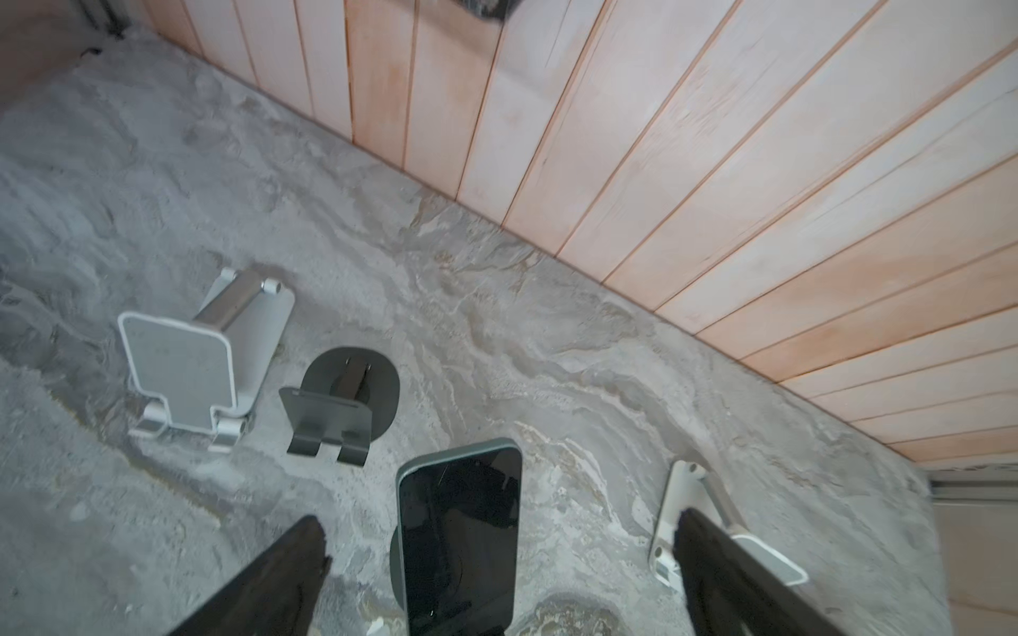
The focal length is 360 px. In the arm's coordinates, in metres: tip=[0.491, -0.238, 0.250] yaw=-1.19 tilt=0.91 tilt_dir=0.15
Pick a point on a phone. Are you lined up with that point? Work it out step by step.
Phone: pixel (457, 486)
Spot straight below the gripper: (435, 514)
Gap right in the image ≈ 0.011 m
Gap up in the image ≈ 0.013 m
Image right, in the arm's axes = (cos(yaw), sin(yaw)) = (cos(-1.19), sin(-1.19)) = (0.372, -0.928)
Image up, in the arm's axes = (-sin(yaw), cos(yaw)) = (0.928, 0.372)
Move = gap right · image right + gap up · image up = 0.011 · (0.372, -0.928) + 0.013 · (0.928, 0.372) = (0.016, -0.005) m
Target = tip + move = (0.491, -0.238) + (0.016, -0.005) = (0.507, -0.243) m
Length of the move = √(0.016² + (-0.005)²) = 0.017 m
Lined up (within 0.02 m)? 0.017 < 0.02, so yes
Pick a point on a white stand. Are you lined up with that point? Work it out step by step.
White stand: pixel (199, 363)
Spot straight below the gripper: (435, 514)
Gap right in the image ≈ -0.156 m
Gap up in the image ≈ 0.087 m
Image right, in the arm's axes = (cos(yaw), sin(yaw)) = (cos(-1.19), sin(-1.19)) = (0.372, -0.928)
Image up, in the arm's axes = (-sin(yaw), cos(yaw)) = (0.928, 0.372)
Move = gap right · image right + gap up · image up = -0.156 · (0.372, -0.928) + 0.087 · (0.928, 0.372) = (0.023, 0.177) m
Target = tip + move = (0.491, -0.238) + (0.023, 0.177) = (0.514, -0.061) m
Length of the move = √(0.023² + 0.177²) = 0.178 m
Lined up (within 0.02 m)? 0.178 ≥ 0.02, so no
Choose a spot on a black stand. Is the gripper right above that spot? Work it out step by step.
Black stand: pixel (341, 409)
Spot straight below the gripper: (435, 514)
Gap right in the image ≈ -0.060 m
Gap up in the image ≈ 0.058 m
Image right, in the arm's axes = (cos(yaw), sin(yaw)) = (cos(-1.19), sin(-1.19)) = (0.372, -0.928)
Image up, in the arm's axes = (-sin(yaw), cos(yaw)) = (0.928, 0.372)
Move = gap right · image right + gap up · image up = -0.060 · (0.372, -0.928) + 0.058 · (0.928, 0.372) = (0.032, 0.077) m
Target = tip + move = (0.491, -0.238) + (0.032, 0.077) = (0.523, -0.161) m
Length of the move = √(0.032² + 0.077²) = 0.083 m
Lined up (within 0.02 m)? 0.083 ≥ 0.02, so no
